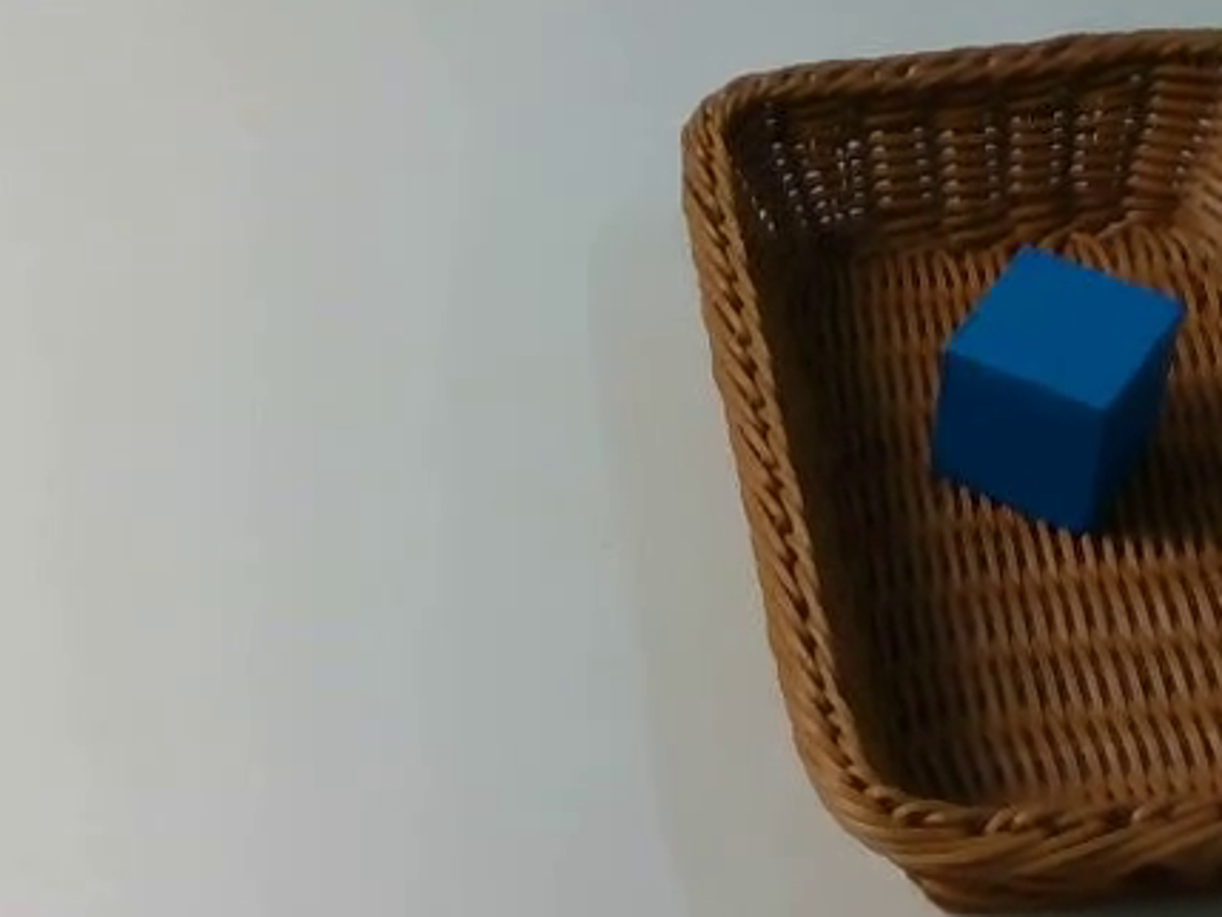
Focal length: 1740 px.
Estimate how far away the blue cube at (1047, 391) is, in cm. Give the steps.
Physical size: about 7.1 cm
Edges: (1007, 504), (1092, 269)
Size in pixels = sqrt((1092 - 1007)^2 + (504 - 269)^2) = 250 px
Depth = focal length * physical size / size in pixels = 1740 * 7.1 / 250 = 49.4 cm
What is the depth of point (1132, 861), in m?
0.383
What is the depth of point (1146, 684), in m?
0.476
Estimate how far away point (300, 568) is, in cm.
53.0
